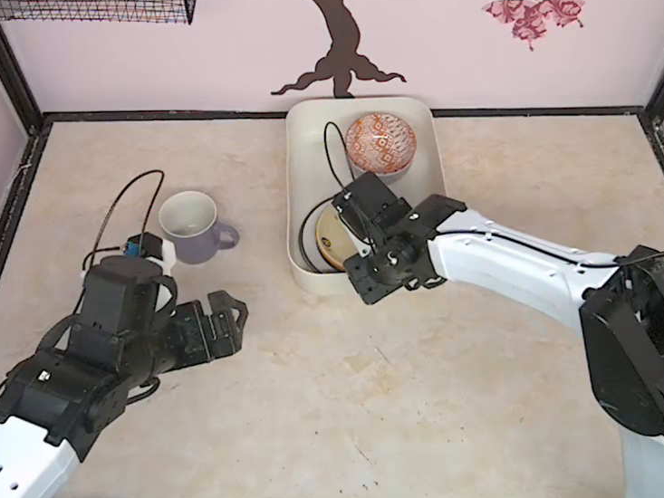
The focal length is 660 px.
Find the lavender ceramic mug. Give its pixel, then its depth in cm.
(190, 222), 105.1 cm
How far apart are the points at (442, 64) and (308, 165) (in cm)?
31.2
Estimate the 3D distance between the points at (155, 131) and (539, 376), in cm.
77.2
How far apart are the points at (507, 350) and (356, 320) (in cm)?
22.0
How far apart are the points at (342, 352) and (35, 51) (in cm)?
87.4
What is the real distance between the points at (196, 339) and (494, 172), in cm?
67.6
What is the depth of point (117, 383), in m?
0.546
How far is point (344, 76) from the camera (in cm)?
122.2
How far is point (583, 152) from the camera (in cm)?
118.4
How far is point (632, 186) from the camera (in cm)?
113.7
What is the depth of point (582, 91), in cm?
129.1
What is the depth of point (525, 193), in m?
1.142
